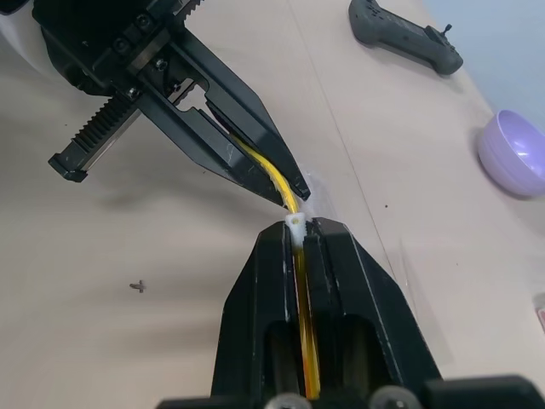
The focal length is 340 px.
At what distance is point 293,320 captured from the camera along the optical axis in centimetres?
6.3

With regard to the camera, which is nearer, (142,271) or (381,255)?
(142,271)

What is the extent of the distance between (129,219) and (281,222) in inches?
5.86

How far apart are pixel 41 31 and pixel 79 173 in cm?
6.1

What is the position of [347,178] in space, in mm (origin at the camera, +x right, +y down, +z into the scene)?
(80, -26, 337)

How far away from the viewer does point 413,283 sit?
1.003 ft

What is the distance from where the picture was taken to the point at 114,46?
0.367 ft

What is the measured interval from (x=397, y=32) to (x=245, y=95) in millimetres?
461

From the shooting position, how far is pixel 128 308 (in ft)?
0.618

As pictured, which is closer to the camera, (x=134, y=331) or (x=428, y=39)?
(x=134, y=331)

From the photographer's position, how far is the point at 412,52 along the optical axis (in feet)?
1.708

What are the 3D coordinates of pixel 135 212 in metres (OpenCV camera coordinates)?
(-0.085, 0.005, 0.213)

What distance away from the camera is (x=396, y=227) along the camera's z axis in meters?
0.335

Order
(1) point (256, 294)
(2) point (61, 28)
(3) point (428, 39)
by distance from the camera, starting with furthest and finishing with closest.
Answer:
1. (3) point (428, 39)
2. (2) point (61, 28)
3. (1) point (256, 294)

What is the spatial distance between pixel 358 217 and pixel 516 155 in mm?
267

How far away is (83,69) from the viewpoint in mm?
116

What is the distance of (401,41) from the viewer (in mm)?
499

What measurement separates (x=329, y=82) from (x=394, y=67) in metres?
0.178

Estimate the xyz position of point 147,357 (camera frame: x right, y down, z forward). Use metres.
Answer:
(-0.066, 0.083, 0.181)

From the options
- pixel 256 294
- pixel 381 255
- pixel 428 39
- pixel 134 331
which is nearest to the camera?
pixel 256 294

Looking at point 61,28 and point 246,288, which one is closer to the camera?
point 246,288

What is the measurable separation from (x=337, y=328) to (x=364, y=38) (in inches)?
20.41

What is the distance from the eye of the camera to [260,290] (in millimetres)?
67
